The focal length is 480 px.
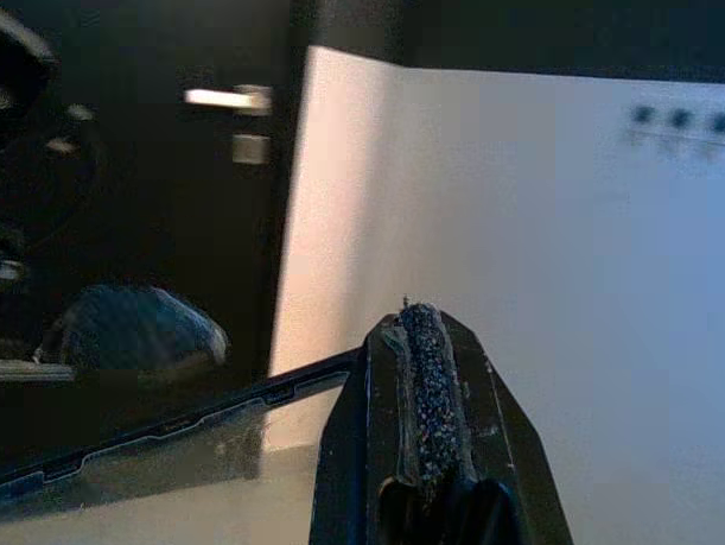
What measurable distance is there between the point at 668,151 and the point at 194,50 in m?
0.73

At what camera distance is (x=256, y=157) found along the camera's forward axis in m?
0.92

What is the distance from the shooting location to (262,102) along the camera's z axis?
0.89 m

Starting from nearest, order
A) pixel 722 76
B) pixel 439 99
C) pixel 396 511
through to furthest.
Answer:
1. pixel 396 511
2. pixel 722 76
3. pixel 439 99

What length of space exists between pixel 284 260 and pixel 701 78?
2.509ft

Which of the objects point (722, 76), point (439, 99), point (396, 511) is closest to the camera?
point (396, 511)

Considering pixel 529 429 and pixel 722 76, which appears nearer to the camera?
pixel 529 429

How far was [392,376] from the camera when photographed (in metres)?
0.08

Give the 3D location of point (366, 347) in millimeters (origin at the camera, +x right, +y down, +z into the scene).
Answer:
(1, 14, 91)

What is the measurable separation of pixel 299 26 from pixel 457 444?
3.084 feet

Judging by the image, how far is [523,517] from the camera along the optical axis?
0.06 meters

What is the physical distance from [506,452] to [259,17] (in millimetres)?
925

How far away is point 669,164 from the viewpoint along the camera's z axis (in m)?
0.52

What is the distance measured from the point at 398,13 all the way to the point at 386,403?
98.9 centimetres

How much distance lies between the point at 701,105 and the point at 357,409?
57.3 cm

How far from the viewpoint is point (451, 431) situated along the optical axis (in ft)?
0.24

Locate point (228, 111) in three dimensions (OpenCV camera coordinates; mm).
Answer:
(-245, -295, 875)

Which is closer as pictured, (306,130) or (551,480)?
(551,480)

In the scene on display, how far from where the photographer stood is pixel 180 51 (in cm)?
80.9

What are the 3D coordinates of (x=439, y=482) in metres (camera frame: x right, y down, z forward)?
(0.011, 0.029, 0.067)

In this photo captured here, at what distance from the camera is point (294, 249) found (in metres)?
1.03

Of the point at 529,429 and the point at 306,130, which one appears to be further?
the point at 306,130

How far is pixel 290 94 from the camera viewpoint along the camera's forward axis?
2.970 ft
